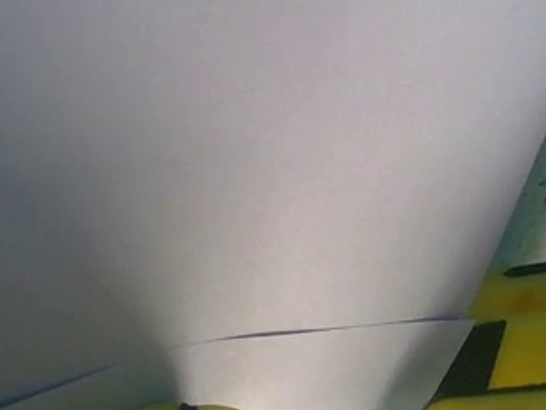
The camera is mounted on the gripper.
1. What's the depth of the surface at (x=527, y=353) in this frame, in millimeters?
The surface at (x=527, y=353) is at a depth of 142 mm.
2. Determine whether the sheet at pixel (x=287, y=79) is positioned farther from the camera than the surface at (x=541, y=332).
No
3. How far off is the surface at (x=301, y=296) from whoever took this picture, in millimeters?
Looking through the camera, the surface at (x=301, y=296) is about 103 mm away.
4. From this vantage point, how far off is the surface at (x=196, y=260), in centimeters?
The distance between the lens and the surface at (x=196, y=260) is 8.3 cm.
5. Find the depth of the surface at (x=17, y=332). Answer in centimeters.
Measured from the camera, the surface at (x=17, y=332) is 6.6 cm away.
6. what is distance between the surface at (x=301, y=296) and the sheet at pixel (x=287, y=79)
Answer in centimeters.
The 3D distance between the surface at (x=301, y=296) and the sheet at pixel (x=287, y=79) comes to 3.4 cm.
